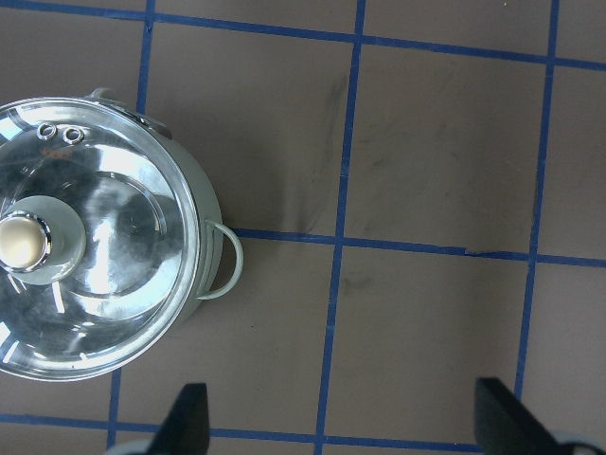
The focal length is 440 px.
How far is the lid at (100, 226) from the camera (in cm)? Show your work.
Physical size ≈ 23.6 cm
Edges: (100, 104), (100, 373)
Apparent size = 373 - 104 = 269 px
Depth = focal length · physical size / apparent size = 440 · 23.6 / 269 = 38.6 cm
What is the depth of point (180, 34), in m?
0.504
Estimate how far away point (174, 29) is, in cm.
50.4
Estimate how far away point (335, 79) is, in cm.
51.5
